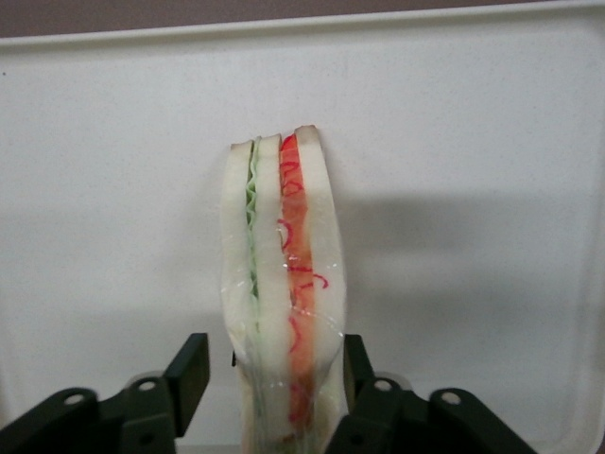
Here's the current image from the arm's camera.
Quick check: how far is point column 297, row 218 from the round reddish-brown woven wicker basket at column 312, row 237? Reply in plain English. The camera can't see the round reddish-brown woven wicker basket from here.
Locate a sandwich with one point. column 284, row 264
